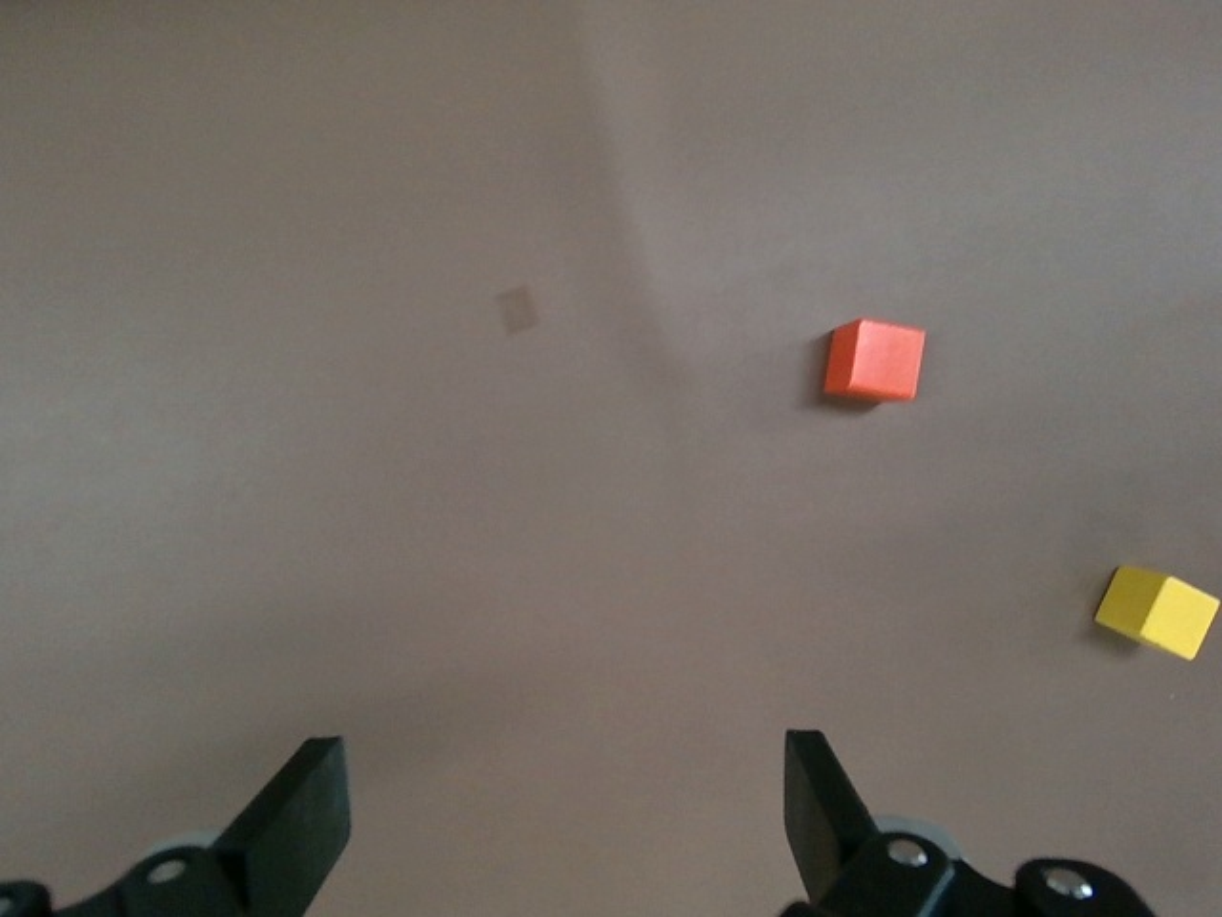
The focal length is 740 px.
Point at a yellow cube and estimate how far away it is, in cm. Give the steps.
Pixel: (1156, 612)
Opposite edges: (1142, 644), (1172, 575)
Apparent size = √((1172 - 1142)² + (644 - 575)²) = 75 px
Real size ≈ 5.5 cm
Distance from the camera = focal length × real size / apparent size = 740 × 5.5 / 75 = 54.3 cm
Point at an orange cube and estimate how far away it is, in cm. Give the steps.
Pixel: (877, 362)
Opposite edges: (827, 354), (922, 370)
Apparent size = √((922 - 827)² + (370 - 354)²) = 96 px
Real size ≈ 6.6 cm
Distance from the camera = focal length × real size / apparent size = 740 × 6.6 / 96 = 50.9 cm
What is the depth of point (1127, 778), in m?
0.601
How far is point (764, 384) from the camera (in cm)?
55.1
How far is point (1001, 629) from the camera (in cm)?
58.2
